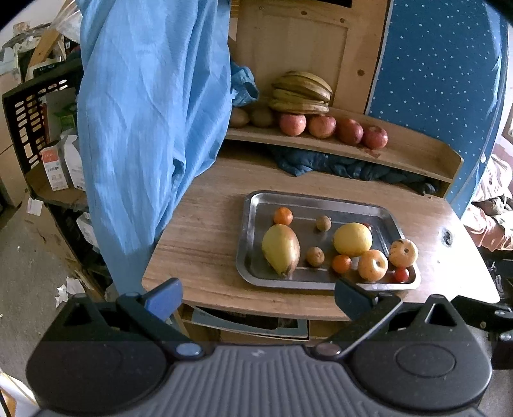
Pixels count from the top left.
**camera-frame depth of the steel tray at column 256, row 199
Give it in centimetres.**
42.1cm or so.

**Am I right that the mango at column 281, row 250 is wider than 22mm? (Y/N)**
Y.

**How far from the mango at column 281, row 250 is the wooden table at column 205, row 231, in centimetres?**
The distance is about 13.2cm.

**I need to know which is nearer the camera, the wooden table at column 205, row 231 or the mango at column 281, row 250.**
Looks like the mango.

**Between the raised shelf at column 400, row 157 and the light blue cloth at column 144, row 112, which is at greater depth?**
The raised shelf is the farther one.

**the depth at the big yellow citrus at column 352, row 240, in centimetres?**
Close to 33.2cm.

